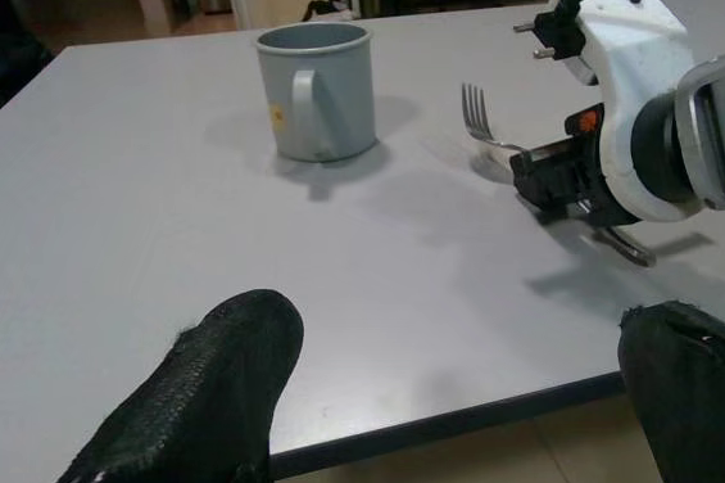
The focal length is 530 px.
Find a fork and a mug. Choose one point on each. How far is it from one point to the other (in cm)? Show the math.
Fork: pixel (475, 113), depth ≈ 42.4 cm
Mug: pixel (315, 63), depth ≈ 32.7 cm
Offset across the image ≈ 11.1 cm
Depth offset = 42.4 - 32.7 = 9.7 cm
Distance = √(offset across the image² + depth offset²) = √(11.1² + 9.7²) = 14.7 cm
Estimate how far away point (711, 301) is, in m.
0.246
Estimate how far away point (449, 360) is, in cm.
22.7
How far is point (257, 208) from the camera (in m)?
0.329
